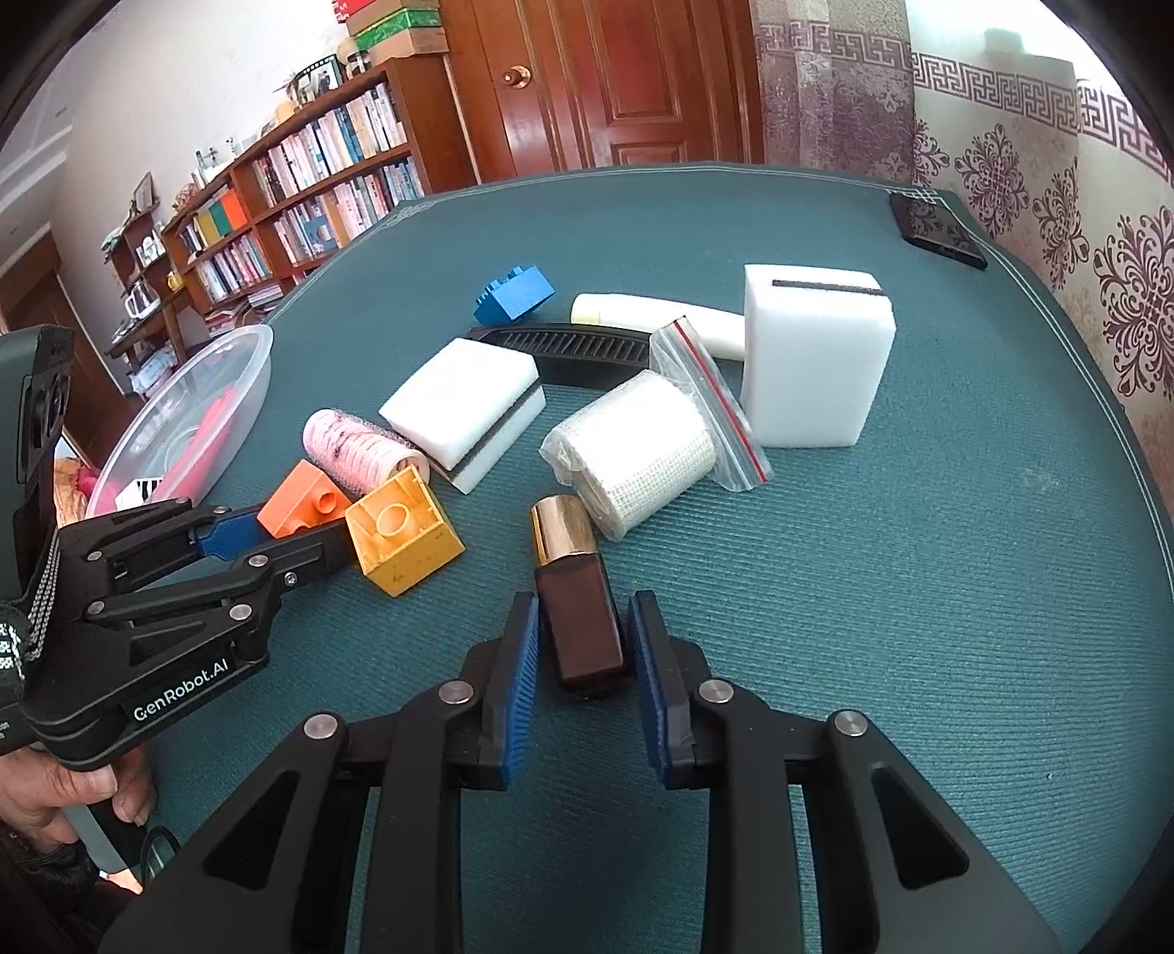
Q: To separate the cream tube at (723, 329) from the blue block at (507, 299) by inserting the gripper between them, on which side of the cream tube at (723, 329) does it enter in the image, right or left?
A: left
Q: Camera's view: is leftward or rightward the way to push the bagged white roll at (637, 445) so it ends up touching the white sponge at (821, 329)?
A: rightward
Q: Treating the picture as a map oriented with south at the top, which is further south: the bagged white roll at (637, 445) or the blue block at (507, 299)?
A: the blue block
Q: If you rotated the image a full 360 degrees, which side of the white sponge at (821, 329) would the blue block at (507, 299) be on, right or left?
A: left
